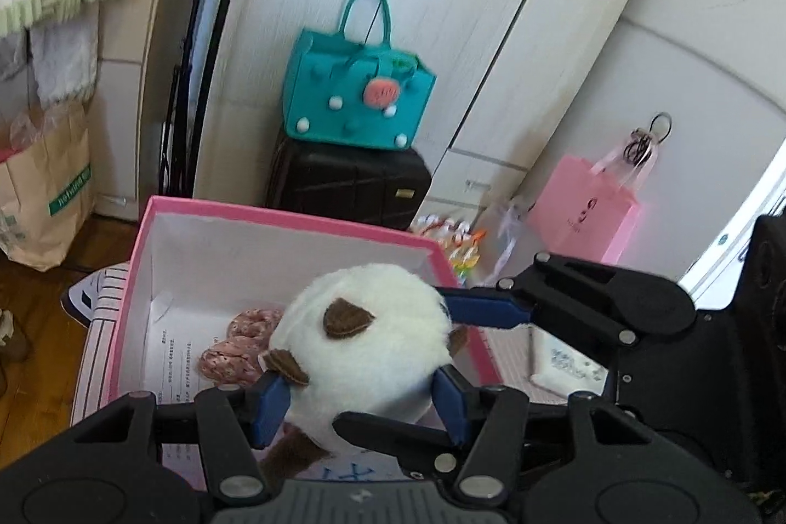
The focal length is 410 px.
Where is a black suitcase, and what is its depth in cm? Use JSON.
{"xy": [370, 186], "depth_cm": 89.3}
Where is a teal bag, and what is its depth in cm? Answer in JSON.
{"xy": [348, 92], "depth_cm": 75.9}
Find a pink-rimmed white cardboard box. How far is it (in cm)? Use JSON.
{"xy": [205, 263], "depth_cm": 26.6}
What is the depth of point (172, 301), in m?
0.282
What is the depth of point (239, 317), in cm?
29.5
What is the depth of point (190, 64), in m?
0.942
